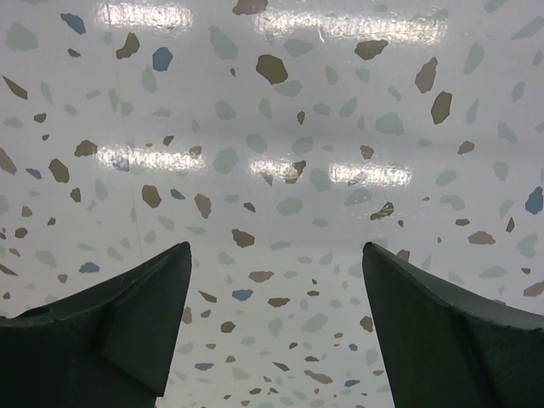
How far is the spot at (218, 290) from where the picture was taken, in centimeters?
29.1
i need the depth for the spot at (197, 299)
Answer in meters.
0.297
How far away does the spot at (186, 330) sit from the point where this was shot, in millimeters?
314
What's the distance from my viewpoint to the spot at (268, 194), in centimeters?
25.0
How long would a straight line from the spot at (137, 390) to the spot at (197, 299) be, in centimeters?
20.9
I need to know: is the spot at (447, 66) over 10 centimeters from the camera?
yes
